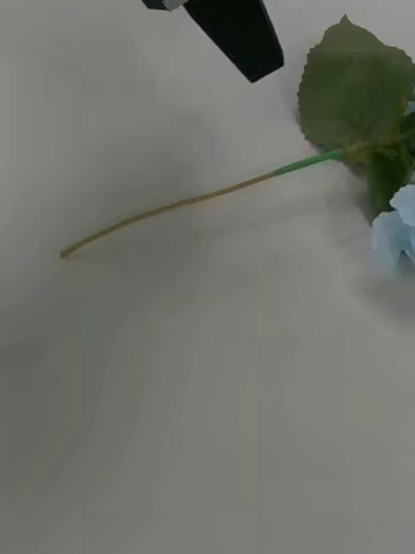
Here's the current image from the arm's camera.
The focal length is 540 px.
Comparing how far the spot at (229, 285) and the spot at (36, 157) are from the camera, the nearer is the spot at (229, 285).
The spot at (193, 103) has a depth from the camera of 0.421 metres.
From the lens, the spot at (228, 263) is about 0.349 metres away.
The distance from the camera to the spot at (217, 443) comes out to 0.293 metres.
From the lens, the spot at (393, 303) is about 0.318 metres away.
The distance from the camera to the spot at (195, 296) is 0.340 metres.
